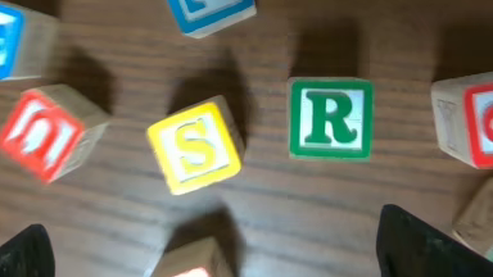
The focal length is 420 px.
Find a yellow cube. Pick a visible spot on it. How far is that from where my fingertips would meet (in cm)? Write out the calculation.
Where the fingertips would meet: pixel (200, 253), depth ≈ 9.5 cm
Yellow cube: pixel (195, 140), depth ≈ 16.4 cm
Forward = object depth - fingertip depth = 16.4 - 9.5 = 6.9 cm
Right of the fingertips ≈ -0.2 cm
Down from the fingertips ≈ -1.9 cm
Distance = sqrt(forward^2 + right^2 + down^2) = sqrt(6.9^2 + (-0.2)^2 + (-1.9)^2) = 7.2 cm
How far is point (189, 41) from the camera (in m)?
0.191
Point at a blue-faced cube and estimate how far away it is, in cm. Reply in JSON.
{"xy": [1, 40], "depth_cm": 17.3}
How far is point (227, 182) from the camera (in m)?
0.194
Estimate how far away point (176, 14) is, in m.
0.161
